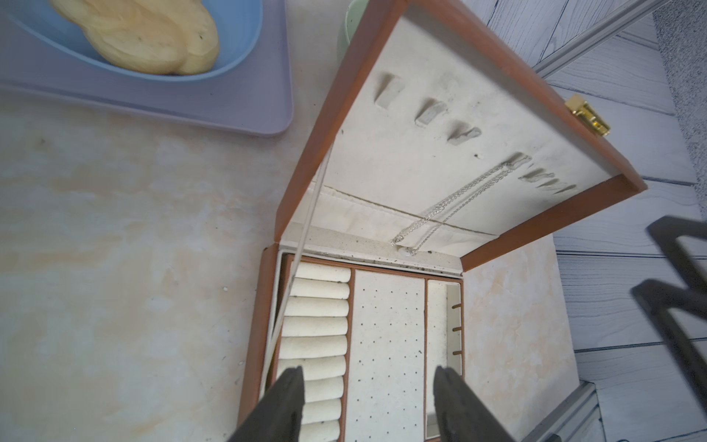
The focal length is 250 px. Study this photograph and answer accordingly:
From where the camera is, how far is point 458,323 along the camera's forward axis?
279 mm

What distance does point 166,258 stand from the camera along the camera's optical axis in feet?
0.655

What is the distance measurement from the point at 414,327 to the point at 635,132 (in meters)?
0.630

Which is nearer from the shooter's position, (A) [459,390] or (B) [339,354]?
(A) [459,390]

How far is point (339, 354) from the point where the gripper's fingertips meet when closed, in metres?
0.116

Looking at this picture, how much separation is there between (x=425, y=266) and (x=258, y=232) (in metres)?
0.174

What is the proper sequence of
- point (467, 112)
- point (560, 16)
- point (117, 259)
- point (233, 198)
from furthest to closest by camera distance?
point (560, 16) > point (233, 198) > point (117, 259) > point (467, 112)

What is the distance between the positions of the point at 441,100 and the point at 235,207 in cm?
19.6

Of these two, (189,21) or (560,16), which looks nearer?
(189,21)

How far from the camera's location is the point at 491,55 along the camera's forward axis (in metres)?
0.095

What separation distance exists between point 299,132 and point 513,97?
0.708 ft

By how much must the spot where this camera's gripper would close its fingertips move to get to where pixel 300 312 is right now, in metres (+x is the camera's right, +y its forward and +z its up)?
(-0.046, 0.095, -0.008)

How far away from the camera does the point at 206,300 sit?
0.210m

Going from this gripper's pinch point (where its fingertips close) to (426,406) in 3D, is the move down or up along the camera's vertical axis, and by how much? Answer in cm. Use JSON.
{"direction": "down", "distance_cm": 10.7}

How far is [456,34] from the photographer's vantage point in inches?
3.69

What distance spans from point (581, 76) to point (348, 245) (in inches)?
27.64

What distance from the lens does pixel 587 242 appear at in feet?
1.809

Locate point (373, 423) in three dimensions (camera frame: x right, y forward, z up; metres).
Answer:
(0.011, 0.207, -0.151)

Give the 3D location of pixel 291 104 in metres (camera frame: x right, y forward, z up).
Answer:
(-0.075, 0.268, 0.129)

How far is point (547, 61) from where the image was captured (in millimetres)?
575

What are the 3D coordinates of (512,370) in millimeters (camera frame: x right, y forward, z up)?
(262, 426, -225)

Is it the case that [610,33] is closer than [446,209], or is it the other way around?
[446,209]

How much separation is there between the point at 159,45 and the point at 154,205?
113 mm

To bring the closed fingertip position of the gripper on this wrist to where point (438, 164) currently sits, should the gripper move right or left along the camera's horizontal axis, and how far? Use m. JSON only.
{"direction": "right", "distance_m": 0.051}

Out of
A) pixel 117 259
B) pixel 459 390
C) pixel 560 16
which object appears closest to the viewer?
pixel 459 390

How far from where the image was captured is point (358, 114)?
127mm

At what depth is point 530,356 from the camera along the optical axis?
0.460 metres
